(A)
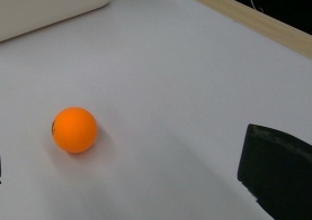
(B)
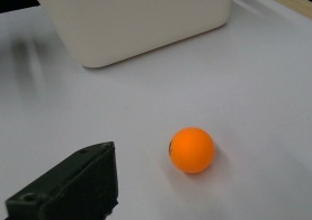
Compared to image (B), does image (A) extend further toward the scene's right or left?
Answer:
Right
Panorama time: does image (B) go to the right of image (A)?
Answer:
No
